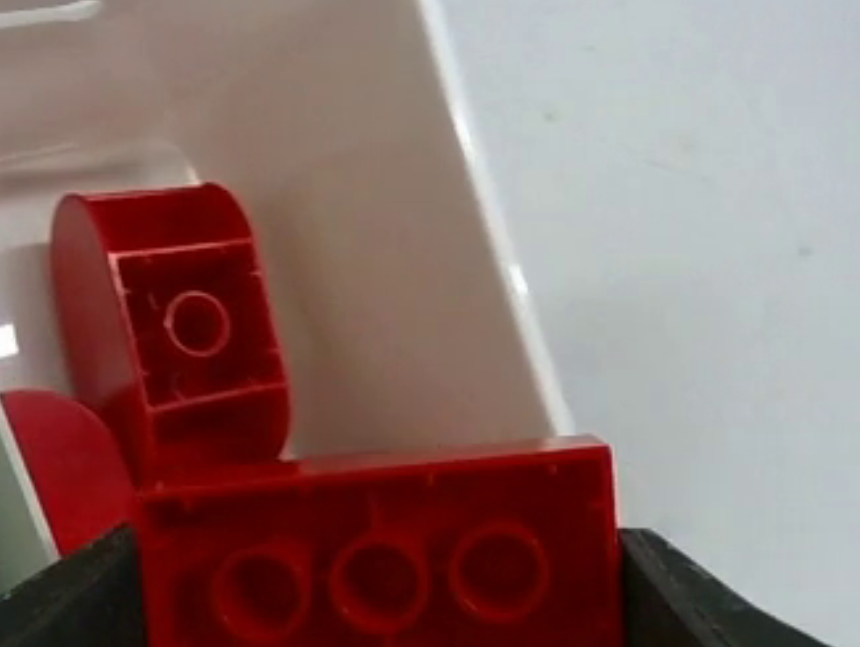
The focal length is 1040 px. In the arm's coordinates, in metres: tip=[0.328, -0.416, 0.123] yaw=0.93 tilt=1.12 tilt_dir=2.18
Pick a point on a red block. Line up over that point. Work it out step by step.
Red block: at (323, 582)
Where the gripper would land: (403, 549)
Error right in the picture ≈ -0.018 m
Error up in the picture ≈ -0.004 m
Picture right, in the arm's axes = (cos(yaw), sin(yaw)) = (cos(0.93), sin(0.93)) = (0.598, 0.802)
Picture up, in the arm's axes = (-sin(yaw), cos(yaw)) = (-0.802, 0.598)
Move = error right × picture right + error up × picture up = -0.018 × (0.598, 0.802) + (-0.004) × (-0.802, 0.598) = (-0.008, -0.017) m
New position = tip + move = (0.328, -0.416) + (-0.008, -0.017) = (0.320, -0.433) m
Length of the move = √((-0.008)² + (-0.017)²) = 0.019 m
Lined up before moving (within 0.02 m)? 0.019 < 0.02, so yes
